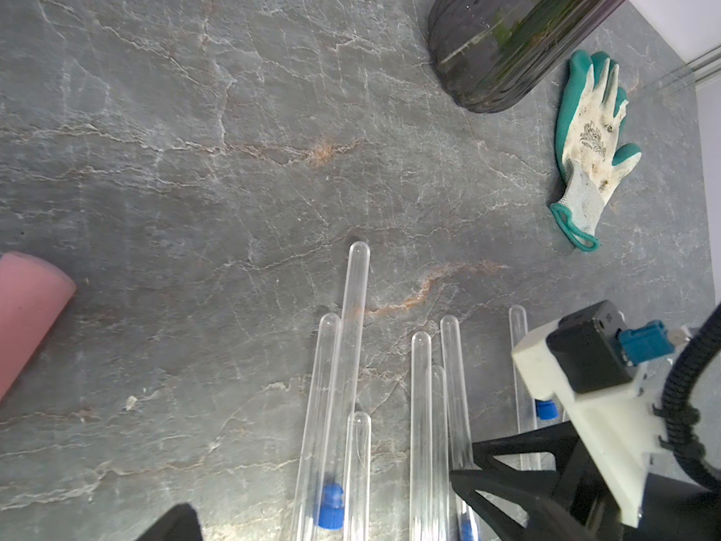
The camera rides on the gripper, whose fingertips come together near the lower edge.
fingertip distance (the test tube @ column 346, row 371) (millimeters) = 134
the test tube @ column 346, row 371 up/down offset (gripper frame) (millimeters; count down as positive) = 42
